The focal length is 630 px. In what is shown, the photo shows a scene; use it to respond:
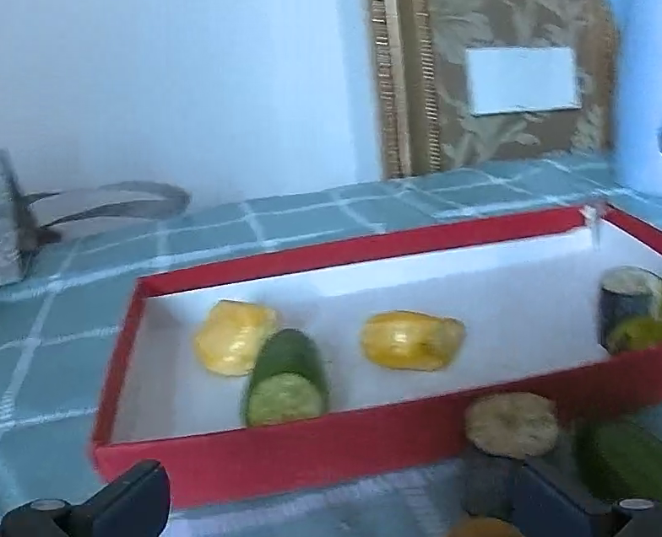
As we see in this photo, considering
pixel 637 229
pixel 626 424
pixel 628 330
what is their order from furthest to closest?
1. pixel 637 229
2. pixel 628 330
3. pixel 626 424

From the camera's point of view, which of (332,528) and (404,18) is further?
(404,18)

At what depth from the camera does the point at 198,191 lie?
0.817 meters

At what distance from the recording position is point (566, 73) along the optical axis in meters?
0.825

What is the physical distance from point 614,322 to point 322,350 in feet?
0.495

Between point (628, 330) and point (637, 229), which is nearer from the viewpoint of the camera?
point (628, 330)

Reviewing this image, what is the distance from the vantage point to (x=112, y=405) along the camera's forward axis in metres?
0.253

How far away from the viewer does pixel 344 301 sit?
388 mm

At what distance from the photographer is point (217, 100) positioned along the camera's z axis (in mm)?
792

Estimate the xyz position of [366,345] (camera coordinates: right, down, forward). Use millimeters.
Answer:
(17, 36, 299)

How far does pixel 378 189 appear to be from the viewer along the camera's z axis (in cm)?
67.9

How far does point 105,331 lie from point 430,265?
0.704 feet

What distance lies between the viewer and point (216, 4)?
2.480 feet

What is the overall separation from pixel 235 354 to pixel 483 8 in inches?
25.59

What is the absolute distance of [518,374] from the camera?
0.945ft

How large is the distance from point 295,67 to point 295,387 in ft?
2.120

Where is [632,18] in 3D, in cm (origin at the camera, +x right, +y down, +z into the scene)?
(30.4, -26.2, 55.8)

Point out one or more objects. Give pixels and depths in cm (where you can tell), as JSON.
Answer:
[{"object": "cut stump", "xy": [507, 444], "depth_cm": 19.9}, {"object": "tray", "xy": [569, 407]}, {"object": "long cucumber", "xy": [646, 469], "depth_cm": 17.6}]
